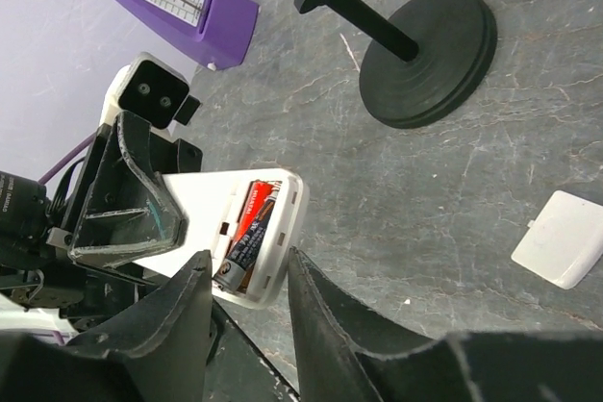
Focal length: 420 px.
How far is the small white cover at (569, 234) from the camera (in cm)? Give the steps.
Real size: about 4.9 cm
Edges: (544, 278), (589, 201)
Apparent size = sqrt((589 - 544)^2 + (278 - 201)^2) = 89 px
Depth = focal length * real size / apparent size = 420 * 4.9 / 89 = 23.1 cm
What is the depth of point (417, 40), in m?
0.328
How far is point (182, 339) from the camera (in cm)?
8.4
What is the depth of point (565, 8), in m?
0.266
